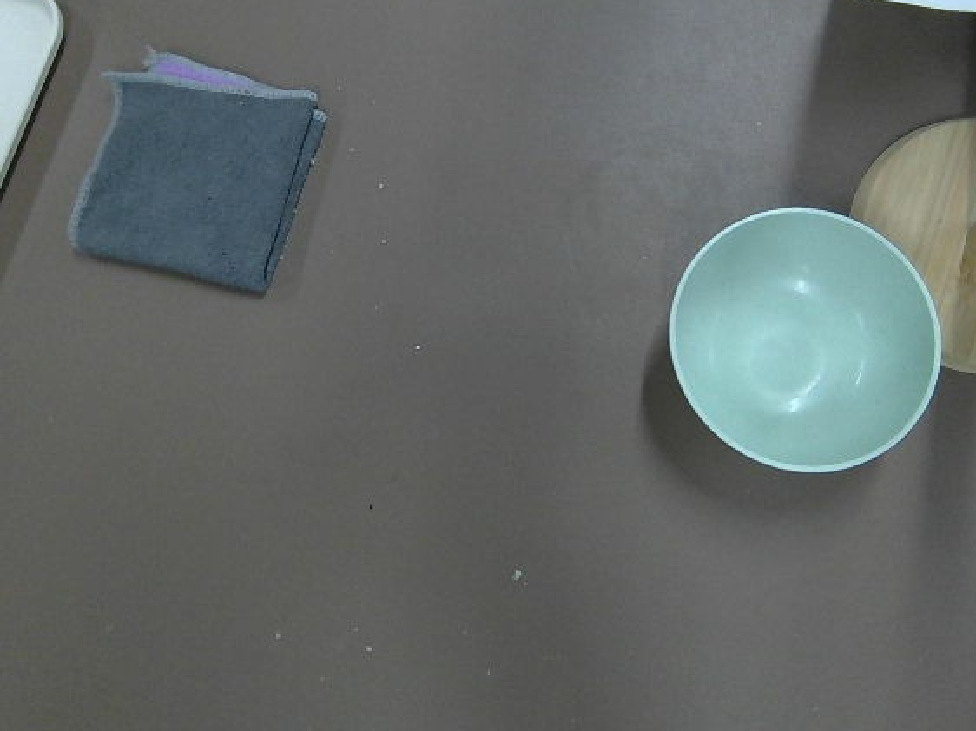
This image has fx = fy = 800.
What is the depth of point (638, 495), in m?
0.440
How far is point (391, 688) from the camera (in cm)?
42.5
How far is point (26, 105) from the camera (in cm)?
49.1
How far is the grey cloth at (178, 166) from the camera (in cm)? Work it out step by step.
Physical span ≈ 12.5 cm
Edges: (101, 147), (298, 196)
Span in the image = √((298 - 101)² + (196 - 147)²) = 203 px
Distance from the camera = focal length · physical span / span in the image = 800 · 12.5 / 203 = 49.3 cm
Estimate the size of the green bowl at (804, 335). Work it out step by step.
Physical span ≈ 13.3 cm
Edges: (708, 243), (902, 437)
Span in the image = √((902 - 708)² + (437 - 243)²) = 274 px
